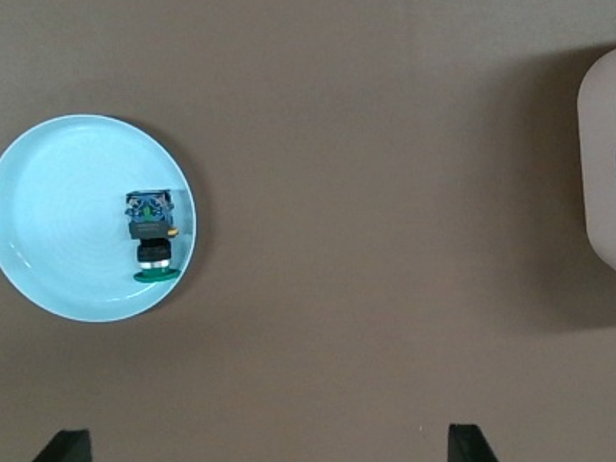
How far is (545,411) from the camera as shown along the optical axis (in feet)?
1.883

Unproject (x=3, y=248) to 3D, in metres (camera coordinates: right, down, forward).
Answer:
(-0.270, 0.015, 0.534)

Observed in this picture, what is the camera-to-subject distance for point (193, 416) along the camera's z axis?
0.580 m

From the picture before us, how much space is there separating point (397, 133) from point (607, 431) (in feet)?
1.153

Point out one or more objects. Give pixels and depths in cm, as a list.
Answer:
- pale blue plate (42, 234): 54.3 cm

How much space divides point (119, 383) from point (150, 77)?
0.937ft

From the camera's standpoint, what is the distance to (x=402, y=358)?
565 mm

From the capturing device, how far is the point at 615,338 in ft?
1.829

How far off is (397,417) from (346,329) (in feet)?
0.334

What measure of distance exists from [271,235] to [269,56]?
0.511ft

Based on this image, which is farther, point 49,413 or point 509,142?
point 49,413

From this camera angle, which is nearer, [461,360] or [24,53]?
[24,53]

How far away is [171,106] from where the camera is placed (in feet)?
1.700

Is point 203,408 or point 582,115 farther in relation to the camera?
point 203,408

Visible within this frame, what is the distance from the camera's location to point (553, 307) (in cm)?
55.2

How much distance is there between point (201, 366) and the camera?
1.866ft

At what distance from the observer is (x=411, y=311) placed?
555 millimetres

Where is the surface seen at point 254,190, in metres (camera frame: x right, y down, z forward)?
(-0.047, -0.036, 0.533)
